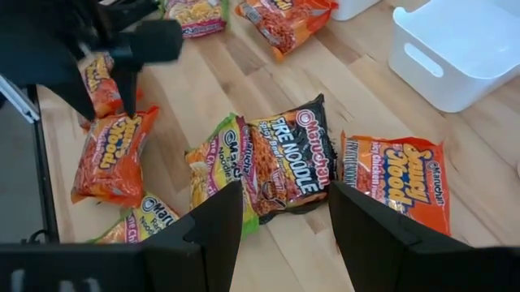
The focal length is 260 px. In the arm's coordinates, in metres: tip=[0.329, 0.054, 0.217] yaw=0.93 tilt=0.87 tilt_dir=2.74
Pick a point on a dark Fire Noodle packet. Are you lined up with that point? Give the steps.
Dark Fire Noodle packet: at (288, 165)
Spot straight below the gripper: (324, 248)
Error right in the image ≈ -0.031 m
Error up in the image ≈ 0.089 m
Image right, in the arm's axes = (cos(yaw), sin(yaw)) = (cos(0.93), sin(0.93)) = (0.598, 0.802)
Image up, in the arm's axes = (-sin(yaw), cos(yaw)) = (-0.802, 0.598)
Move = error right × image right + error up × image up = -0.031 × (0.598, 0.802) + 0.089 × (-0.802, 0.598) = (-0.090, 0.028) m
Target = tip + move = (0.329, 0.054) + (-0.090, 0.028) = (0.239, 0.082) m
Distance to move = √((-0.090)² + 0.028²) = 0.094 m
Lined up (within 0.02 m)? 0.094 ≥ 0.02, so no
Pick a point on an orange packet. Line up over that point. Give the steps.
Orange packet: at (398, 182)
Spot straight below the gripper: (324, 248)
Error right in the image ≈ 0.083 m
Error up in the image ≈ 0.058 m
Image right, in the arm's axes = (cos(yaw), sin(yaw)) = (cos(0.93), sin(0.93)) = (0.598, 0.802)
Image up, in the arm's axes = (-sin(yaw), cos(yaw)) = (-0.802, 0.598)
Move = error right × image right + error up × image up = 0.083 × (0.598, 0.802) + 0.058 × (-0.802, 0.598) = (0.003, 0.101) m
Target = tip + move = (0.329, 0.054) + (0.003, 0.101) = (0.332, 0.155) m
Distance to move = √(0.003² + 0.101²) = 0.101 m
Lined up before the move (within 0.02 m)? 0.101 ≥ 0.02, so no
